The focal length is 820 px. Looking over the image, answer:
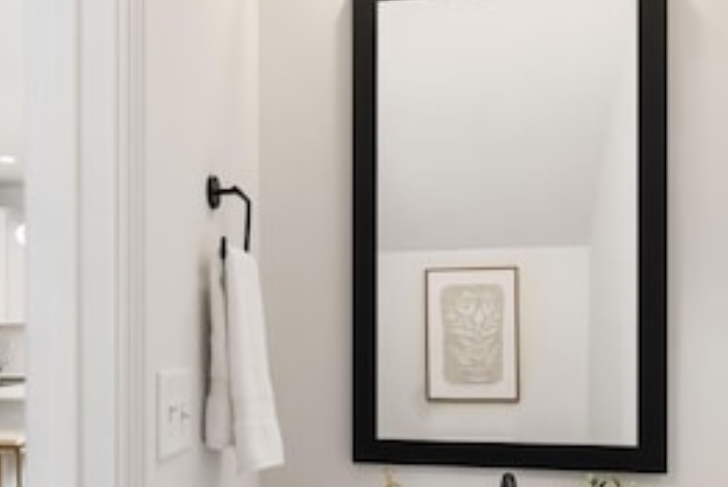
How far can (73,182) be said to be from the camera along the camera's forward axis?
99 cm

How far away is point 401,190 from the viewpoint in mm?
1701

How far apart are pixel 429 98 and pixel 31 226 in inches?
37.0

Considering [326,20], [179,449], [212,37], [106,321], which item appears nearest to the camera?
[106,321]

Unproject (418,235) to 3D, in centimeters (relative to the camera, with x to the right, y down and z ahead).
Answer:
(10, -1, 169)

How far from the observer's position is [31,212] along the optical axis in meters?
1.00

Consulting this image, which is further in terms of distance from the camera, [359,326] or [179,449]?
[359,326]

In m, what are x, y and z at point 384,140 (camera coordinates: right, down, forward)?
(0.04, -0.20, 1.72)

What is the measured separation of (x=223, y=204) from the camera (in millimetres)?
1522

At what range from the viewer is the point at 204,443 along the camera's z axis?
51.9 inches

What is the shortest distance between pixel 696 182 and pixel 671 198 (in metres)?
0.05

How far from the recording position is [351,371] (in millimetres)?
1670

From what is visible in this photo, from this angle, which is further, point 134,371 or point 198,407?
point 198,407

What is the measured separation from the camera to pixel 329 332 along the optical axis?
5.55 feet

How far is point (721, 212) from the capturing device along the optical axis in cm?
163

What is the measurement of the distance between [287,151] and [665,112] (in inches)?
29.2

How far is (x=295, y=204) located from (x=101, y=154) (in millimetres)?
757

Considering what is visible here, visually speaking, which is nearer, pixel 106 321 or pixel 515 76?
pixel 106 321

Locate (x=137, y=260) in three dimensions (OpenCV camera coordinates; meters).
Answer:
(-0.29, 0.02, 1.04)

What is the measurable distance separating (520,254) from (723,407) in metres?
0.48

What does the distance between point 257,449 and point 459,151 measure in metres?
0.76

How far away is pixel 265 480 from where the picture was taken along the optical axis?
167 centimetres

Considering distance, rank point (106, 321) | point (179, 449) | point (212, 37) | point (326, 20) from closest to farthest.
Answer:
1. point (106, 321)
2. point (179, 449)
3. point (212, 37)
4. point (326, 20)
